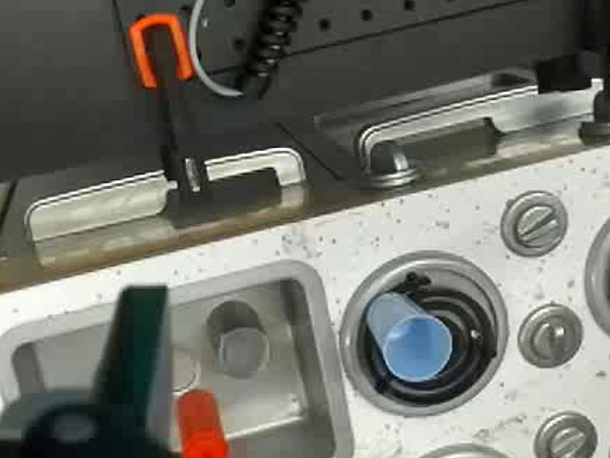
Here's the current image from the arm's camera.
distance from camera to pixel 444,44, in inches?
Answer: About 23.6 inches
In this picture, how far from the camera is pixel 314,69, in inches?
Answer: About 23.2 inches
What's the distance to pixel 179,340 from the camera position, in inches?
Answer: About 33.6 inches
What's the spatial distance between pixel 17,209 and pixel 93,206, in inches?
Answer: About 6.1 inches
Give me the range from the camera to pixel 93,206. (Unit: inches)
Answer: About 34.3 inches
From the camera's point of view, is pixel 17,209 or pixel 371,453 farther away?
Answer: Pixel 17,209
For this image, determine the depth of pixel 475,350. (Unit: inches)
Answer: About 31.4 inches
